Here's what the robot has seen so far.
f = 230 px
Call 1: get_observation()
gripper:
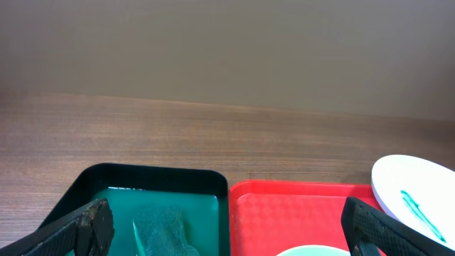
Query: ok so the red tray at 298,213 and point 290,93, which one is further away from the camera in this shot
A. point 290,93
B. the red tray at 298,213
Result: A.
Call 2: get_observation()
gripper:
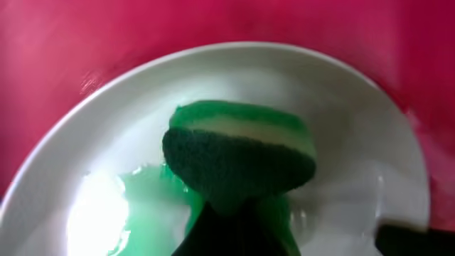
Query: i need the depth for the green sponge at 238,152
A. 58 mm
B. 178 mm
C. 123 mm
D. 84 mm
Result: D.
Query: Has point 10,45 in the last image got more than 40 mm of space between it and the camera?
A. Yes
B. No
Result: A.
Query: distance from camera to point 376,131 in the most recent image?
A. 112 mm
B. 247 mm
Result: A.
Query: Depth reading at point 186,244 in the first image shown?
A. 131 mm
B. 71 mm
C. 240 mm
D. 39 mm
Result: C.
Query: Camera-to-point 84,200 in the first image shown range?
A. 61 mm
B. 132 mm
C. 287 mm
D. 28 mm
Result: C.
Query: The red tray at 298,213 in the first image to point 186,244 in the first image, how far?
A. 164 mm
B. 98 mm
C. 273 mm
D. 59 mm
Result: A.
